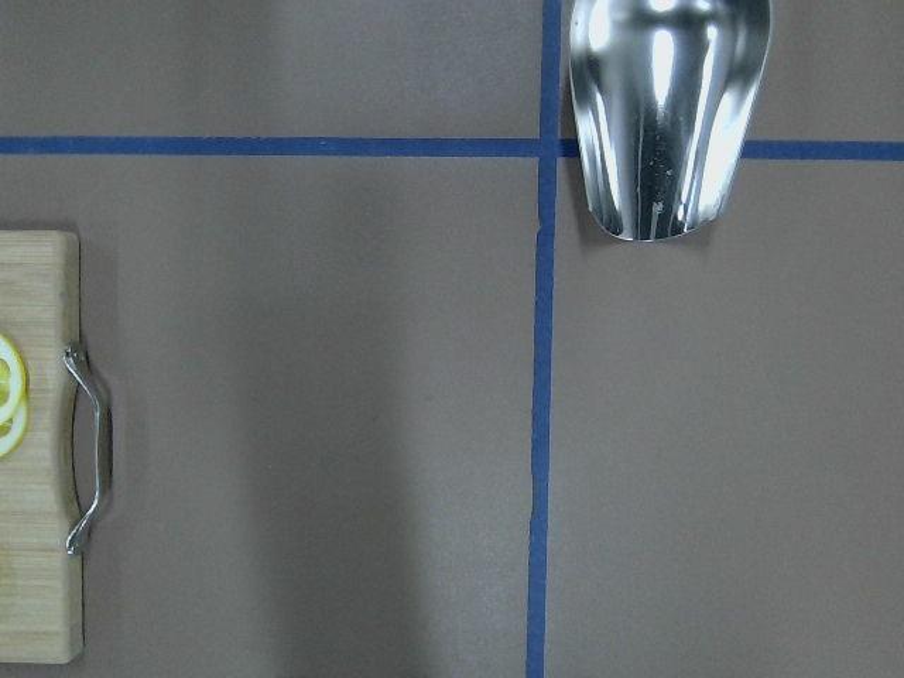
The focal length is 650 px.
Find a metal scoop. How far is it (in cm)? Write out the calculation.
Location: (665, 100)
Edges: (575, 120), (749, 120)
Span in pixels = 749 - 575 = 174 px
Physical span ≈ 8.4 cm
Depth = focal length · physical span / span in pixels = 650 · 8.4 / 174 = 31.4 cm
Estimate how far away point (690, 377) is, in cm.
35.9
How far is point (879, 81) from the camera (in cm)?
34.8
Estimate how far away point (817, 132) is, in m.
0.350
